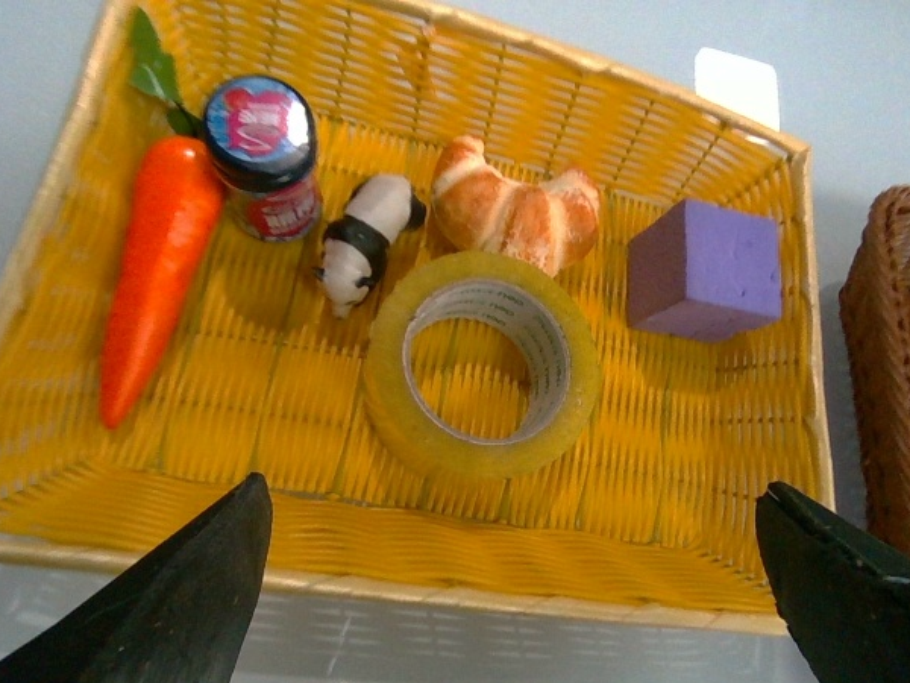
Prompt: If objects are stored in an array ordered by image column, with index 0 at the left, which gets the last index: the tape at (484, 366) or the small jar at (266, 160)?
Response: The tape

Prompt: Someone faces the lens and wants the tape at (484, 366). Starting from the small jar at (266, 160), which way should they reach, their left or right?
Response: Left

